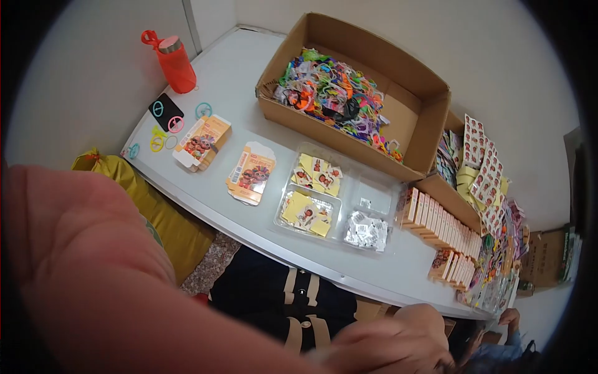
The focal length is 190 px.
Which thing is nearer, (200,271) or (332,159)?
(332,159)

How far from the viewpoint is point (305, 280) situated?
40.4 centimetres

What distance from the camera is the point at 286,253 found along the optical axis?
1.412 feet

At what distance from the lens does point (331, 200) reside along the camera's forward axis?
46.9 centimetres

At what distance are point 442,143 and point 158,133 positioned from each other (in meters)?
0.892

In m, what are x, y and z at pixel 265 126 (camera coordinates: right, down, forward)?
(-0.076, -0.166, 0.476)

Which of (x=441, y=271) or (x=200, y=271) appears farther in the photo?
(x=200, y=271)

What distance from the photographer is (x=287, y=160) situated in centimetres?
46.5

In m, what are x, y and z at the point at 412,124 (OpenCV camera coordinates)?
(0.375, -0.210, 0.499)

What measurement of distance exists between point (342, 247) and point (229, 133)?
0.397 m

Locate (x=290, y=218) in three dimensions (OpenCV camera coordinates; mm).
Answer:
(-10, 64, 437)

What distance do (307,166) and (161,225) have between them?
1.878 feet

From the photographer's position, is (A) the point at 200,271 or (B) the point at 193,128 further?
(A) the point at 200,271

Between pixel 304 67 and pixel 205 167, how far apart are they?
358mm

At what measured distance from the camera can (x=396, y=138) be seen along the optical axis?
1.629ft

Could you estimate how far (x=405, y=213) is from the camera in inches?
16.80

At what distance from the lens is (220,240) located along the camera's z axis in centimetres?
102.2

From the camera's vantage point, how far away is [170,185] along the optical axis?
0.444 metres

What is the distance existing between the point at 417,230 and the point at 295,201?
344 mm

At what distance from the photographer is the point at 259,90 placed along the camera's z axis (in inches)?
14.06

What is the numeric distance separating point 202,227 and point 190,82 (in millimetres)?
658
